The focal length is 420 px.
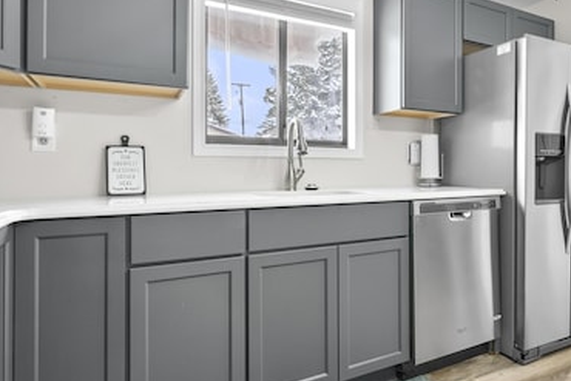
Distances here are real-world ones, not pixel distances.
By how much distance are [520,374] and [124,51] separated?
2.53 m

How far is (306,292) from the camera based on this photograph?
1.95 metres

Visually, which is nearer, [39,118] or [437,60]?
[39,118]

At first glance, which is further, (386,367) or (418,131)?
(418,131)

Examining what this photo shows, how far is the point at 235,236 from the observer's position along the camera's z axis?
1824 millimetres

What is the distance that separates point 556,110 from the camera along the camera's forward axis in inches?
88.9

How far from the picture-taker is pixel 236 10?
2527 mm

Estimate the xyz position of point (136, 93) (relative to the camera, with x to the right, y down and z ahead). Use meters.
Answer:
(-0.71, -0.49, 2.25)

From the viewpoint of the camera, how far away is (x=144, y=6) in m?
1.96

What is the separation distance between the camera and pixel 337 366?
2.02 meters

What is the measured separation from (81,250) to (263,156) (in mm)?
1152

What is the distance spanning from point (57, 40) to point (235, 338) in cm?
139

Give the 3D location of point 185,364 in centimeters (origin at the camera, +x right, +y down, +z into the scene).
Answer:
(-36, 66, 179)

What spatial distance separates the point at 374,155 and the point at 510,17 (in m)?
1.46

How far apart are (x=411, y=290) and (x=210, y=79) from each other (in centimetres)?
163

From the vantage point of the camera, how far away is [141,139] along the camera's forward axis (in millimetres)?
2328

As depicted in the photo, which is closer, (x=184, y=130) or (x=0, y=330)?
(x=0, y=330)

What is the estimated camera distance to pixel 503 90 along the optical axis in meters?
2.34

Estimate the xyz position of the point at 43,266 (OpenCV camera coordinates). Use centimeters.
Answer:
(-78, 24, 162)

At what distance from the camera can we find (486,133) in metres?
2.49

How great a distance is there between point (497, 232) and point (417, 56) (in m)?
1.20

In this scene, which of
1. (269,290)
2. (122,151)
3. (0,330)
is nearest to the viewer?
(0,330)

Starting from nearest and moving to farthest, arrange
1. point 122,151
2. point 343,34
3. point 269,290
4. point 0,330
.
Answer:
1. point 0,330
2. point 269,290
3. point 122,151
4. point 343,34
